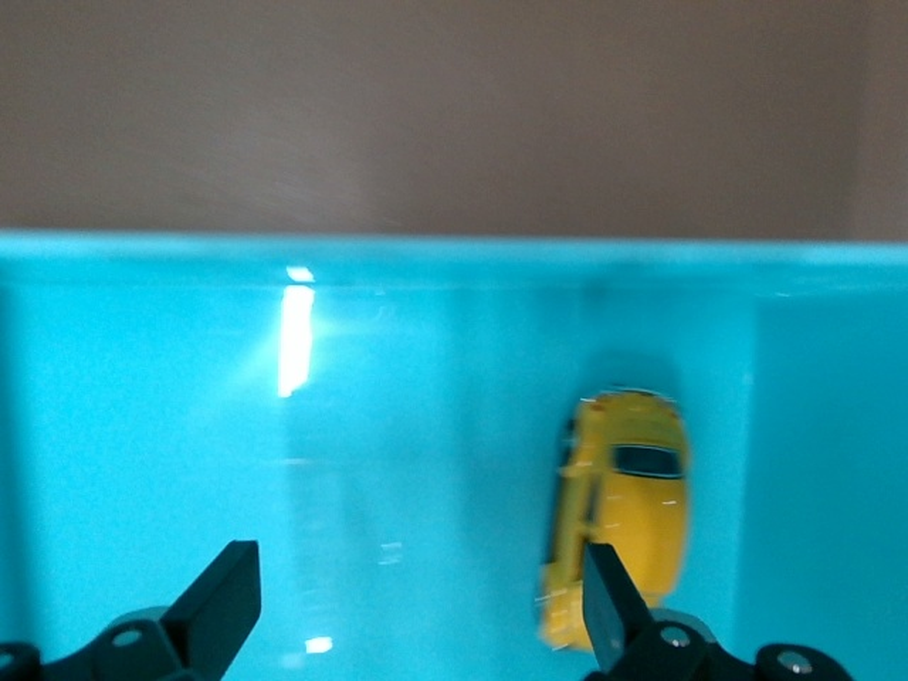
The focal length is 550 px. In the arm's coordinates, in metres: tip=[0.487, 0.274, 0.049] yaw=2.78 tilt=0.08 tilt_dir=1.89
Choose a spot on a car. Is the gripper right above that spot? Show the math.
Car: at (624, 512)
Spot straight below the gripper: (425, 482)
Gap right in the picture ≈ 0.069 m
Gap up in the picture ≈ -0.001 m
Picture right, in the arm's axes = (cos(yaw), sin(yaw)) = (cos(2.78), sin(2.78)) = (-0.935, 0.354)
Picture up, in the arm's axes = (-sin(yaw), cos(yaw)) = (-0.354, -0.935)
Move = gap right * picture right + gap up * picture up = 0.069 * (-0.935, 0.354) + (-0.001) * (-0.354, -0.935) = (-0.064, 0.025) m
Goal = tip + move = (0.487, 0.274) + (-0.064, 0.025) = (0.423, 0.299) m
Distance to move = sqrt((-0.064)^2 + 0.025^2) = 0.069 m
Lined up (within 0.02 m)? 0.069 >= 0.02, so no
